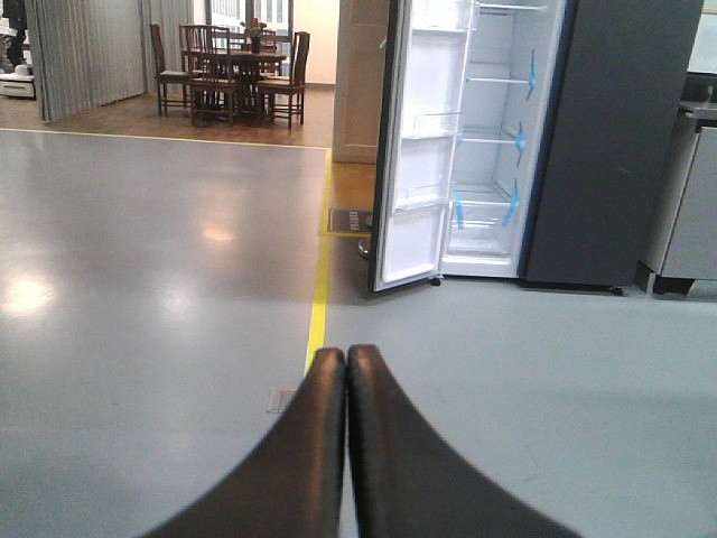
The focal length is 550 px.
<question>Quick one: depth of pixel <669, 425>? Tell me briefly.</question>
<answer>Maybe 1.60 m.</answer>
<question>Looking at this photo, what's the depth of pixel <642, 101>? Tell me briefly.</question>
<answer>It's roughly 2.15 m from the lens.</answer>
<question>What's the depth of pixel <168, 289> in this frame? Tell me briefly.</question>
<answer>Depth: 2.24 m.</answer>
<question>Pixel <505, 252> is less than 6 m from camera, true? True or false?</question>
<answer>true</answer>
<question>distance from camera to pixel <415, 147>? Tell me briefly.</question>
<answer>2.07 m, roughly.</answer>
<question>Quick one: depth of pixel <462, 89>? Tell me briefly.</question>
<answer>2.08 m or so.</answer>
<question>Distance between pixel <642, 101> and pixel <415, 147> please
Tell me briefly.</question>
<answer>About 0.91 m, straight-line.</answer>
